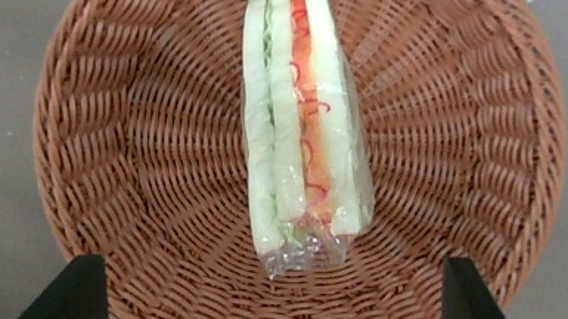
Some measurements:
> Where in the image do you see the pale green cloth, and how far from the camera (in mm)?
No pale green cloth in view
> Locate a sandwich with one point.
(x=304, y=127)
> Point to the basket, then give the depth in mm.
(x=142, y=166), 360 mm
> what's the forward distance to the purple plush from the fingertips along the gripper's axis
Not in this picture
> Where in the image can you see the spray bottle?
No spray bottle visible
